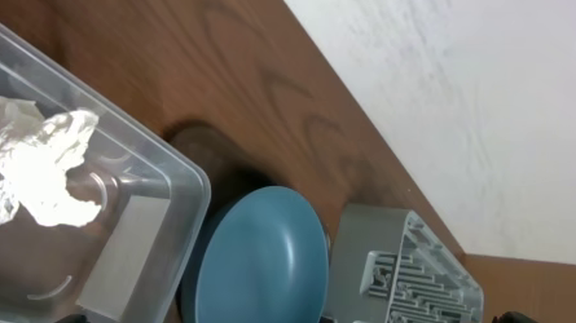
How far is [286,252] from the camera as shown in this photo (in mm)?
497

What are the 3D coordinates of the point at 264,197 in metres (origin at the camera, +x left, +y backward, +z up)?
(0.024, -0.441, -0.038)

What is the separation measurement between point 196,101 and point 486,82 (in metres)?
0.37

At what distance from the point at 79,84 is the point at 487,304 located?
3.644 ft

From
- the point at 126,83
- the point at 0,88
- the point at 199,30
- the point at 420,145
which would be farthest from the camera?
the point at 420,145

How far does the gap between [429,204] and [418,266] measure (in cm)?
22.7

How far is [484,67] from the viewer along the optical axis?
527 mm

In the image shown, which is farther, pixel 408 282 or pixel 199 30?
pixel 408 282

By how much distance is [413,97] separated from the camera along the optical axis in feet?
2.04

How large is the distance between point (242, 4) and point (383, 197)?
1.381ft

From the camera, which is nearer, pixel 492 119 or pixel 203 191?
pixel 203 191

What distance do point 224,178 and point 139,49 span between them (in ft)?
0.48

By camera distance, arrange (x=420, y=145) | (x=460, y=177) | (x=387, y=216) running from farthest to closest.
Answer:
(x=460, y=177)
(x=420, y=145)
(x=387, y=216)

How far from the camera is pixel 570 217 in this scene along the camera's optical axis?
2.617ft

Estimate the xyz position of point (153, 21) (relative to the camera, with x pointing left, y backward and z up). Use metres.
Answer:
(0.120, -0.381, 0.124)

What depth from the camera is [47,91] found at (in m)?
0.23

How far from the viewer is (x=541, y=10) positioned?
0.44 metres

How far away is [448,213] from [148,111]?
30.08 inches

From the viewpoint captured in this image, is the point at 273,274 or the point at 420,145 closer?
the point at 273,274

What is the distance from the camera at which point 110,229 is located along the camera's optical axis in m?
0.34

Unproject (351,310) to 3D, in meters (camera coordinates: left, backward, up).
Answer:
(-0.083, -0.540, -0.196)

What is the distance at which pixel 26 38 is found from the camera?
11.78 inches

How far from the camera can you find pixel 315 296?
492mm
